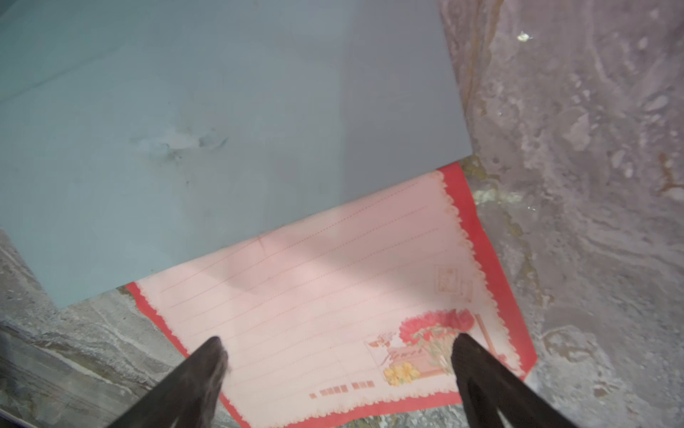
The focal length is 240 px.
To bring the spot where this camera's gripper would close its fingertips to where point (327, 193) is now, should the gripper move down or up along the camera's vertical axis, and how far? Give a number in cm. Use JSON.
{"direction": "up", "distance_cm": 5.7}

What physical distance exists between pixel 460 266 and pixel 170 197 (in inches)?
5.06

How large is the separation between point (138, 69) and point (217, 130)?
1.43 inches

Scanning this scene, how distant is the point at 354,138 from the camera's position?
0.09 m

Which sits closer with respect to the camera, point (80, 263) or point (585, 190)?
point (585, 190)

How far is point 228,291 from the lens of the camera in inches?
4.73

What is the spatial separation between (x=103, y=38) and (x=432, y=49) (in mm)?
123

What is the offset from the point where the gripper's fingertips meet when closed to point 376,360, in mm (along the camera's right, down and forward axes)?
(19, 20, 25)

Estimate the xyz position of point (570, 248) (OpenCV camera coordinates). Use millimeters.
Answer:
(89, 14, 92)

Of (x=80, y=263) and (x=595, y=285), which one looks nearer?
(x=595, y=285)

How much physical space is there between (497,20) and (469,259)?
0.249ft

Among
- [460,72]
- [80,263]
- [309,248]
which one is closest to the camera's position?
[460,72]

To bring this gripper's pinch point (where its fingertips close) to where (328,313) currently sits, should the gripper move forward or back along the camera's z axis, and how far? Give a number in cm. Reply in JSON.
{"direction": "forward", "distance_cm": 2.1}

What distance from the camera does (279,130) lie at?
0.09m

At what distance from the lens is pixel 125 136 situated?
10.3cm

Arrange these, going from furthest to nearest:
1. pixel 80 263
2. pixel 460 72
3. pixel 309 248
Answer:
pixel 80 263 > pixel 309 248 > pixel 460 72

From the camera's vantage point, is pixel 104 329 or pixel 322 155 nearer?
pixel 322 155

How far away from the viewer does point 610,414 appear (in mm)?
111

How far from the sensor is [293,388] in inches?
5.31

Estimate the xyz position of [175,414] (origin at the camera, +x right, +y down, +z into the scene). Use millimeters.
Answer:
(-47, 55, 68)

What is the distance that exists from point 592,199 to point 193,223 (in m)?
0.16

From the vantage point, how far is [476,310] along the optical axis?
0.10 m

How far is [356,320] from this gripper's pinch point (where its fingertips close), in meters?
0.02

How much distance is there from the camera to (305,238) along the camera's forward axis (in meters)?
0.10

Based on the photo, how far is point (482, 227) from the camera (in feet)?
0.31

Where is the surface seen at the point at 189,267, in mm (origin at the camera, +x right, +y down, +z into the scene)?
(-74, 27, 119)

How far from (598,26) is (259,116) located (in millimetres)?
112
